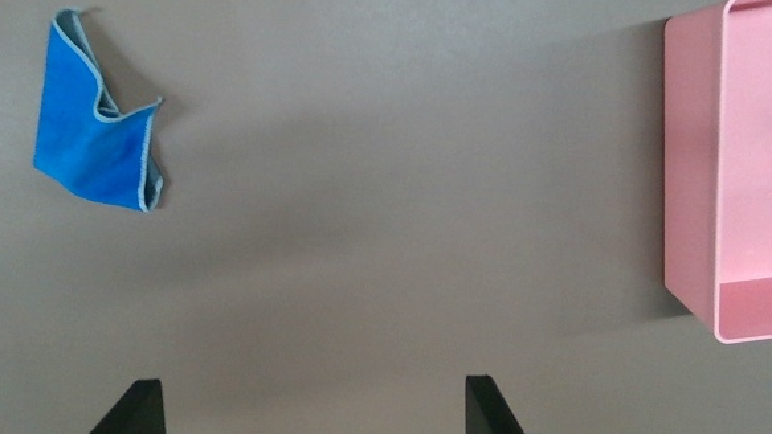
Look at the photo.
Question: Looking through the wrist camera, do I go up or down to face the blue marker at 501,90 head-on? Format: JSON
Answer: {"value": null}

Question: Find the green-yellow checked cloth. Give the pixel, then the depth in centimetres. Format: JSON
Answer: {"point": null, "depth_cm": null}

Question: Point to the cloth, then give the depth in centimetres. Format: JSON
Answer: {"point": [96, 121], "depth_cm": 51.3}

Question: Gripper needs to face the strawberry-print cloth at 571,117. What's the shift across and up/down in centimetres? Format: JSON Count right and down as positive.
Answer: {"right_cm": null, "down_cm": null}

